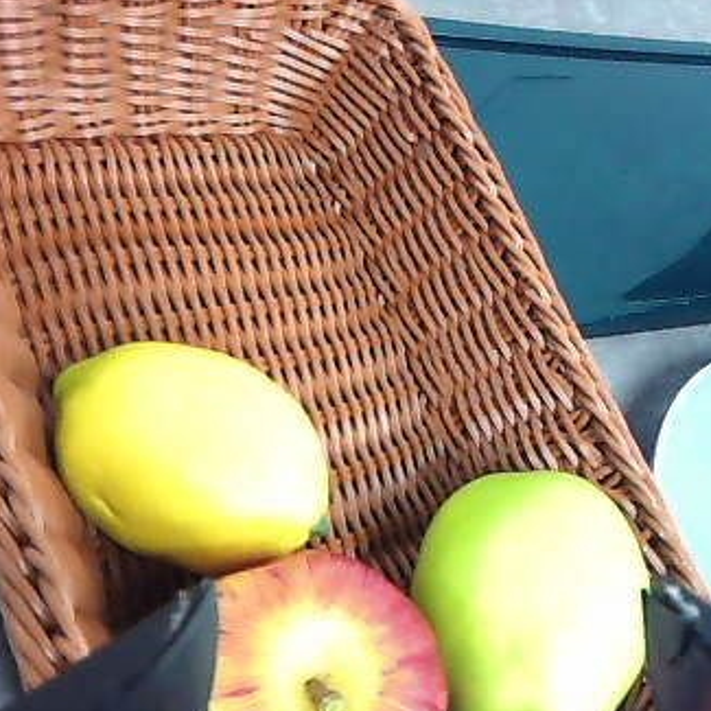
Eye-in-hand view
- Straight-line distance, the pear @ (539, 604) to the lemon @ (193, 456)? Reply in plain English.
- The estimated distance from the lemon @ (193, 456) to the pear @ (539, 604) is 96 mm.
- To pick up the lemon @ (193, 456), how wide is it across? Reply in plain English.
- The width across the lemon @ (193, 456) works out to 70 mm.
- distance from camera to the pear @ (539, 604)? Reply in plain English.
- The pear @ (539, 604) appears at a camera distance of 257 mm.
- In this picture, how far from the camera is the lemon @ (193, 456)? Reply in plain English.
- The lemon @ (193, 456) is at a depth of 252 mm.
